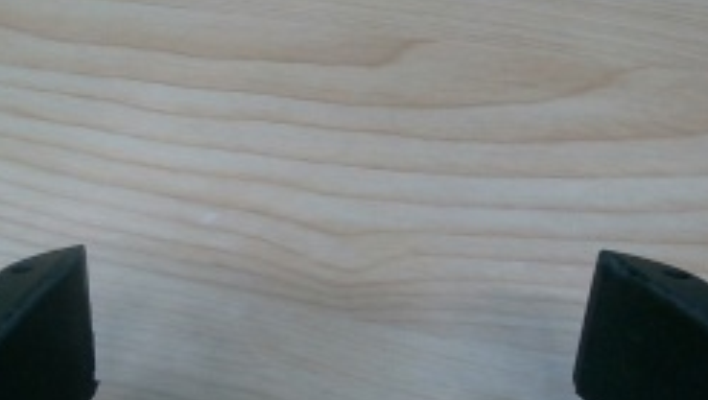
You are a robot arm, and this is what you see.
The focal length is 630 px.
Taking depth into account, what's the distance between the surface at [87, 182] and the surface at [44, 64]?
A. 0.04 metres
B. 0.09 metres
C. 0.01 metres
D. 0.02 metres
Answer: A
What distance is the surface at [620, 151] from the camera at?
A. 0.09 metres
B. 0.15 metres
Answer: B
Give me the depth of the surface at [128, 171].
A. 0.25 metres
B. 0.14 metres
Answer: B
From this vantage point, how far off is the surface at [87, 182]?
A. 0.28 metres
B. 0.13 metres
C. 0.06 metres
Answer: B
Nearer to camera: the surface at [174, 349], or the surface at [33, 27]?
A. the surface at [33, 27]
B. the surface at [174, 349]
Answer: B
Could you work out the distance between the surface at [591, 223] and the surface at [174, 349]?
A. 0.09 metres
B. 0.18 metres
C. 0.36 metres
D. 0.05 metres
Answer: A
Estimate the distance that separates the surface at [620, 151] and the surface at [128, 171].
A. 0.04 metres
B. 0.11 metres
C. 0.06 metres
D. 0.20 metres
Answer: B
